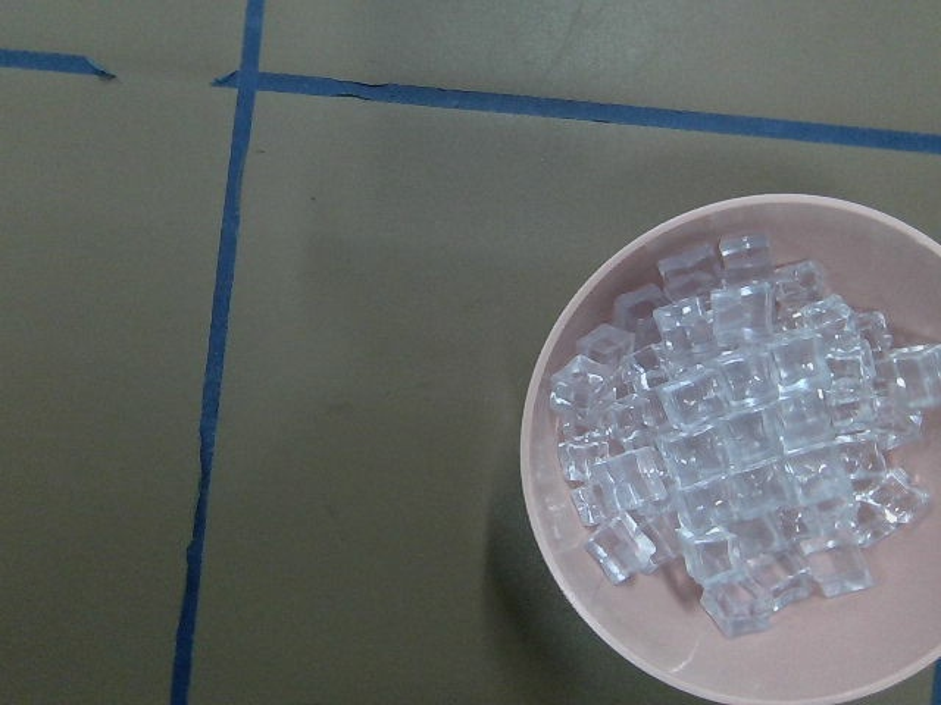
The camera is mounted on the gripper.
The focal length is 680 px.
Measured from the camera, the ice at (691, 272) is 30.6 centimetres away.
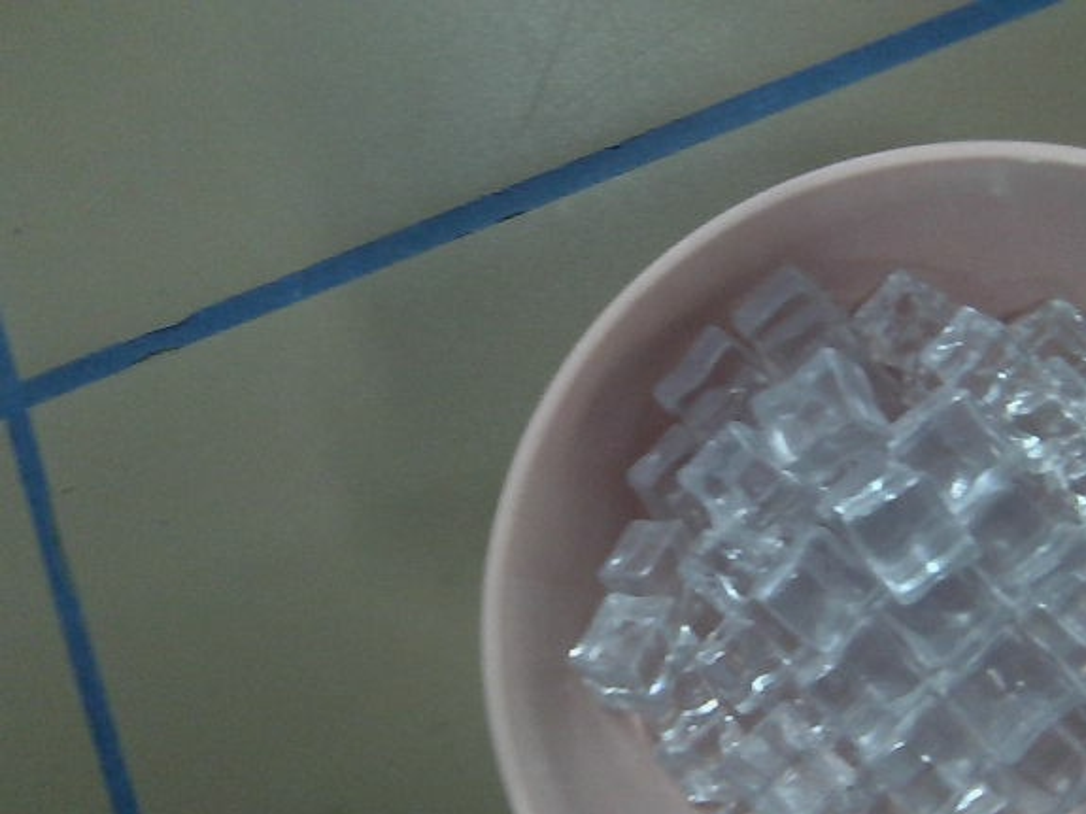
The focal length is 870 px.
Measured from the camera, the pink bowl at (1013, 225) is 19.7 centimetres away.
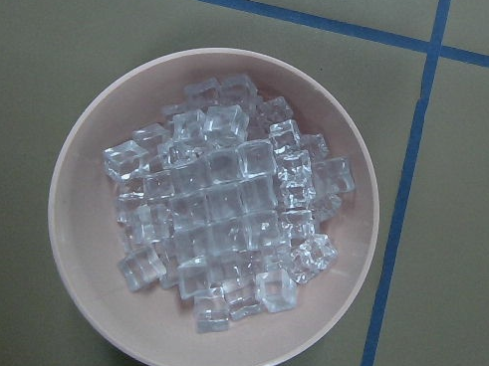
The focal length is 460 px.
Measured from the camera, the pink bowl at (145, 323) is 31.1 centimetres away.
